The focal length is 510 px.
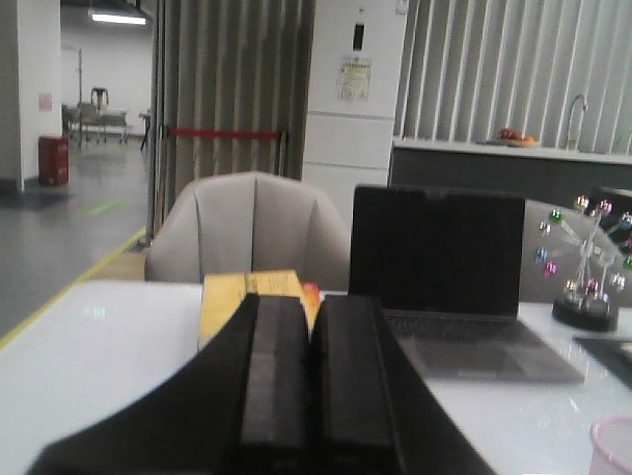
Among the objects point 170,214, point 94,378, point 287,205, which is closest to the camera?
point 94,378

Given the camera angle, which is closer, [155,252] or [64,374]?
[64,374]

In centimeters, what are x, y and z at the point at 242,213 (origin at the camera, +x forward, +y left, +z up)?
(122.8, 17.8, 5.8)

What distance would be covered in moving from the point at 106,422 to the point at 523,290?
1.163 metres

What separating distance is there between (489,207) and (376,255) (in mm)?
212

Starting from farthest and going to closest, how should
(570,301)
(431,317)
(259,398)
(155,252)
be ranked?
(155,252) > (570,301) > (431,317) > (259,398)

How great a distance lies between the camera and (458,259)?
88.3 cm

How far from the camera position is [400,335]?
2.574 feet

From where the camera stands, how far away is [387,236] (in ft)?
2.856

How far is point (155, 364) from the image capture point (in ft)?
2.149

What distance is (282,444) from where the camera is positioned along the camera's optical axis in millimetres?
73

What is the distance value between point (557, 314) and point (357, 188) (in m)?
0.432

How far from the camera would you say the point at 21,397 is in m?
0.566

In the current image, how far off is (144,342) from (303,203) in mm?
605

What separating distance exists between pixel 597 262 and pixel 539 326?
0.495 ft

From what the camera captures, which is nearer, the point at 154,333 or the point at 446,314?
the point at 154,333

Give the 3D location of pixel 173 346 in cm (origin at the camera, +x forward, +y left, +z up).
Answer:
(70.5, 19.5, -14.9)

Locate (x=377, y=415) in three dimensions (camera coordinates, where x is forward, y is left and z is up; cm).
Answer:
(7.7, -0.9, -2.6)

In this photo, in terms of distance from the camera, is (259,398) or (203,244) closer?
(259,398)

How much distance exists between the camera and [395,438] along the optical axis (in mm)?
73

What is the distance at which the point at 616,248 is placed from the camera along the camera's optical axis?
2.907ft

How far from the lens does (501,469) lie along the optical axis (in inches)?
20.24
